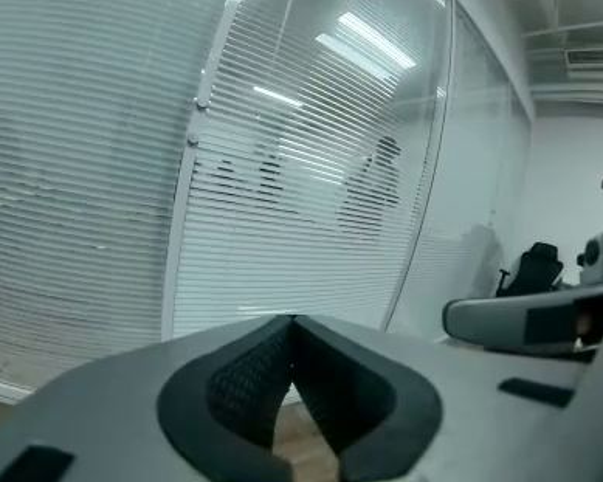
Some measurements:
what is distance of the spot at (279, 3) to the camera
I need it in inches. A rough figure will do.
21 in
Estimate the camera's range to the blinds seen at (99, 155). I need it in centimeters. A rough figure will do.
49 cm
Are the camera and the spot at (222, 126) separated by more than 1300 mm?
no
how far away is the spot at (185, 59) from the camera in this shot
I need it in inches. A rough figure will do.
20 in
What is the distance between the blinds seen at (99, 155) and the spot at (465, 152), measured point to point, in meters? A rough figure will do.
1.95 m
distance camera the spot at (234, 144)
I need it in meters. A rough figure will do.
0.66 m
